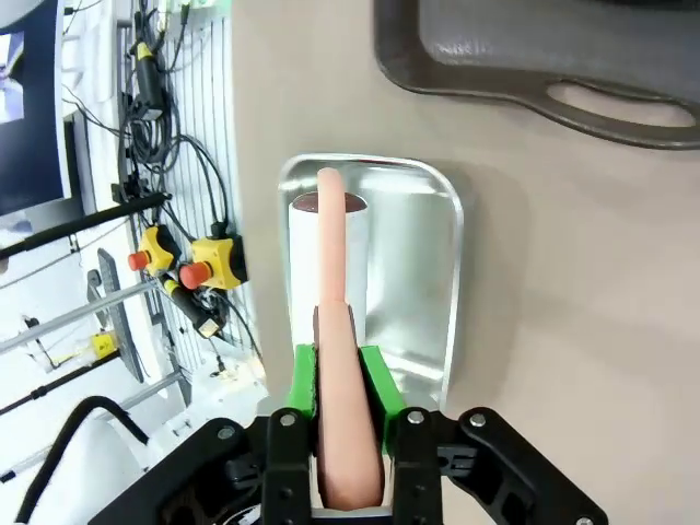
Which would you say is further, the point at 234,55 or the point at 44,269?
the point at 44,269

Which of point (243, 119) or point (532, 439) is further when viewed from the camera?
point (243, 119)

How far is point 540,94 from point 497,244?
0.332 feet

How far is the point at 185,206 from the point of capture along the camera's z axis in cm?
70.6

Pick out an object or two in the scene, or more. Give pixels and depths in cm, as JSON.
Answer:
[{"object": "pan", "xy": [416, 275], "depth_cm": 29.1}]

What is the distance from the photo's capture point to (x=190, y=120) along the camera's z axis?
61.9cm

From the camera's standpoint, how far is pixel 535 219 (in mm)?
224

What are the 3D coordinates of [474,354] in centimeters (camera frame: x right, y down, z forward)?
(9.2, 6.4, 28.1)

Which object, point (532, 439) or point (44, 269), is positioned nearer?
point (532, 439)

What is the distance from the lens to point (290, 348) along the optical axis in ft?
1.337

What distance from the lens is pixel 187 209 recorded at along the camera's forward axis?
70.3 centimetres

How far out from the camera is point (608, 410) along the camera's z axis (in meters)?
0.227

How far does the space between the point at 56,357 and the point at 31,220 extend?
1.679ft

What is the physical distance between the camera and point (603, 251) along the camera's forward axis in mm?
203

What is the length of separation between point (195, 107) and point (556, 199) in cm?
59.8

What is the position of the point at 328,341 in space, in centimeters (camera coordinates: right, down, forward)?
(-0.8, 2.6, 13.8)

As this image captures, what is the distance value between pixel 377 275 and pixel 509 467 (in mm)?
231

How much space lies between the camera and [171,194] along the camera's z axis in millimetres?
668
